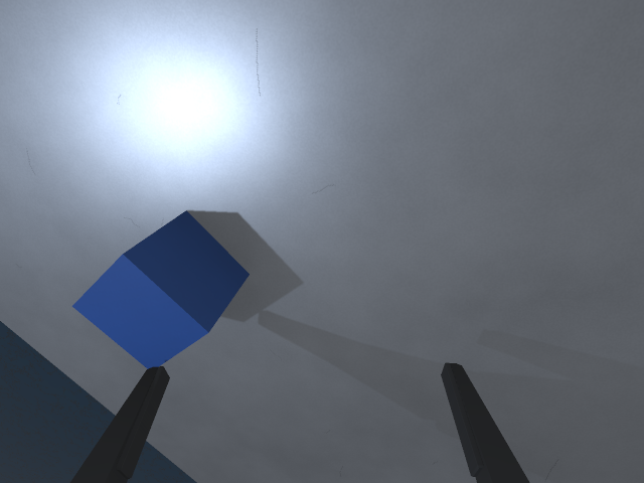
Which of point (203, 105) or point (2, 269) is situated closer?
point (203, 105)

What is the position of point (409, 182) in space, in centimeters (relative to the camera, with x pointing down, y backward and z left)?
(-2.0, -11.7, -3.0)

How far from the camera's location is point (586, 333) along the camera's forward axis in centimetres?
13.1

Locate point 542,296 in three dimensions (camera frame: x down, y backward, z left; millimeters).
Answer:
(21, -127, -83)

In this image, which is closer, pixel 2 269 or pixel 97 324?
pixel 97 324

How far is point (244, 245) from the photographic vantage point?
14.2 centimetres

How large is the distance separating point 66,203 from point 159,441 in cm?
16.9

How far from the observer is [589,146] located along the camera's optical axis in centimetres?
10.2

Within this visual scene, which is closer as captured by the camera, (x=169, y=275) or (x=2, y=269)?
(x=169, y=275)

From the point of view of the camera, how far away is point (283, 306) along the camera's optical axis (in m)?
0.153

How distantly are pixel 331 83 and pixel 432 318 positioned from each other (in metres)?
0.099

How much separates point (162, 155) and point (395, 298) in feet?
0.357

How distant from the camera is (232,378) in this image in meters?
0.182

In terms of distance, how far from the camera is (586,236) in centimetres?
11.4

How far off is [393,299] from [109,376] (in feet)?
0.590

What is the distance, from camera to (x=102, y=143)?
133 millimetres

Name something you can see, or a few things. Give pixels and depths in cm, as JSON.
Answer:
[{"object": "cube", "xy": [164, 292], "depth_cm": 11.1}]

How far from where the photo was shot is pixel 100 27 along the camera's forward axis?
0.113 meters
